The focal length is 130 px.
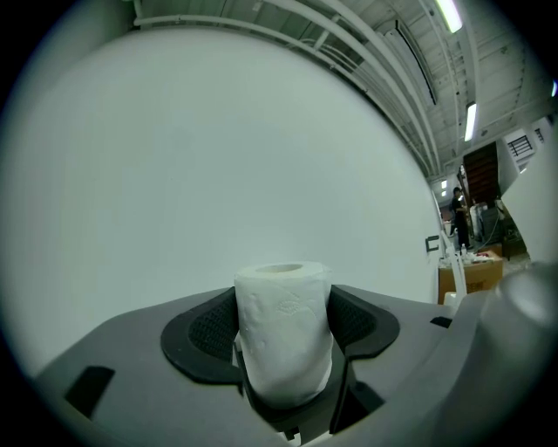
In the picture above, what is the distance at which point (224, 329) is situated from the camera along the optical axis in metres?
0.062

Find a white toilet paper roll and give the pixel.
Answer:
(284,336)

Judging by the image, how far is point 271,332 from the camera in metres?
0.067

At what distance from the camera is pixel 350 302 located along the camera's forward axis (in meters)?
0.061

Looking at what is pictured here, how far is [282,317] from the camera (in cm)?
6.8

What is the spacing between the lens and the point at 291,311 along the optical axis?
6.8cm

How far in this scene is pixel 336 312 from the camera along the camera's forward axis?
0.071m

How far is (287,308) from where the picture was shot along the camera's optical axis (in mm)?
68

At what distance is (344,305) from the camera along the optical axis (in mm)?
65

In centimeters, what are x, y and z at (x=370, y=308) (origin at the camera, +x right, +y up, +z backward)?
(4.3, -4.1, -4.9)
